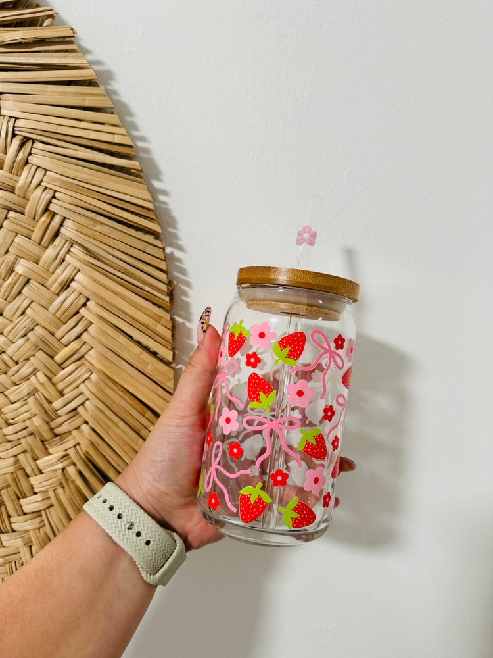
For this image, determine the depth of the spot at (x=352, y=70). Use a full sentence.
The estimated depth of the spot at (x=352, y=70) from the camera is 17.7 in.
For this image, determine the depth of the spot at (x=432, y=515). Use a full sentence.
The estimated depth of the spot at (x=432, y=515) from the camera is 18.9 in.
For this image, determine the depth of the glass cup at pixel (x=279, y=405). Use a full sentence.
The estimated depth of the glass cup at pixel (x=279, y=405) from the camera is 15.2 in.
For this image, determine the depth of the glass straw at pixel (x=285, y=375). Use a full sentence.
The estimated depth of the glass straw at pixel (x=285, y=375) from the camera is 15.5 in.
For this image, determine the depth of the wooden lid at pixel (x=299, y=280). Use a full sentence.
The estimated depth of the wooden lid at pixel (x=299, y=280) from the camera is 14.3 in.
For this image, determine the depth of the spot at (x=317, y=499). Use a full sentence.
The estimated depth of the spot at (x=317, y=499) from the camera is 15.4 in.
